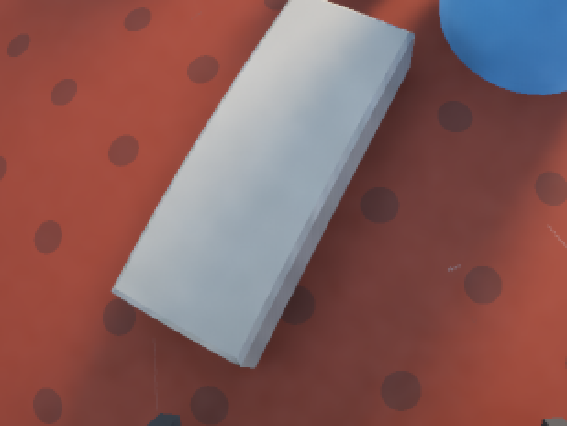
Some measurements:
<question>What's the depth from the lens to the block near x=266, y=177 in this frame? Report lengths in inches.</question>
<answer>Somewhere near 5.0 in.</answer>
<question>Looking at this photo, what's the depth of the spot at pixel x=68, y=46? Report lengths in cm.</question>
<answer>I'd say 17.2 cm.</answer>
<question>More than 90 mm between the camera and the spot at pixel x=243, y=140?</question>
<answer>Yes.</answer>
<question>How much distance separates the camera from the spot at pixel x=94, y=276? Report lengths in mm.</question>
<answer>The camera is 146 mm from the spot at pixel x=94, y=276.</answer>
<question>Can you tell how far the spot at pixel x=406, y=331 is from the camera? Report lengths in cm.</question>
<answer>The depth is 13.0 cm.</answer>
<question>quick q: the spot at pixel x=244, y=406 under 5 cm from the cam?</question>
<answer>No.</answer>
